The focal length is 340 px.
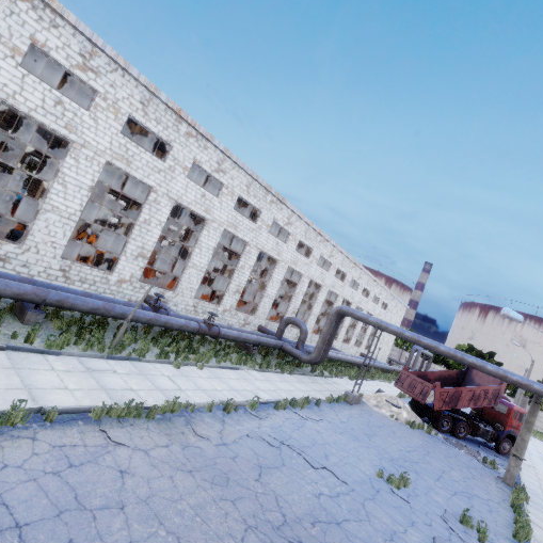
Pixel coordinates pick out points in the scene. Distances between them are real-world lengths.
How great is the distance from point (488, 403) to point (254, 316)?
58.5ft

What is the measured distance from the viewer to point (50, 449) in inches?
251

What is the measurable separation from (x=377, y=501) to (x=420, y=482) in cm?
426

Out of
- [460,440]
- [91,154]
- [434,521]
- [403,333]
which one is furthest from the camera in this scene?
[460,440]

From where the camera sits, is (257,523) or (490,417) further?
(490,417)

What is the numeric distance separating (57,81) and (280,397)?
75.9 feet

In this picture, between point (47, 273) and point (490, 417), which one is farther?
point (490, 417)

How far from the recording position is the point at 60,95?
43.8 feet

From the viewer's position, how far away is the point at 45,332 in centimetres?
1131

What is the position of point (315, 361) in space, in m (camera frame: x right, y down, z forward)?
(2.79, 5.84, 23.18)

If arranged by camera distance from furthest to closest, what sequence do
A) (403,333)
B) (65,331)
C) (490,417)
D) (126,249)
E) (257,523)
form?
(490,417) → (403,333) → (126,249) → (65,331) → (257,523)

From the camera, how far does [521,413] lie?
28.7m

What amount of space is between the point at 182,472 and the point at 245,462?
2.14m

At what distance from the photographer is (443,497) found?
1326cm

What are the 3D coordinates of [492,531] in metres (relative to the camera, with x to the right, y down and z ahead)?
(7.19, 8.50, 12.27)

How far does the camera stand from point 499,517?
45.5 ft

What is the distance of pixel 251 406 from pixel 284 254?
17.6 m

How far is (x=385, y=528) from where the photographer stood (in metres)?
9.29

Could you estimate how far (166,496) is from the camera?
6656 mm

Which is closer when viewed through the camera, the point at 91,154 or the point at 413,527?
the point at 413,527

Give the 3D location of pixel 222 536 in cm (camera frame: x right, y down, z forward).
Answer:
(-91, 473, 639)

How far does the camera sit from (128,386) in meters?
10.3

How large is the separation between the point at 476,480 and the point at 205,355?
1408cm
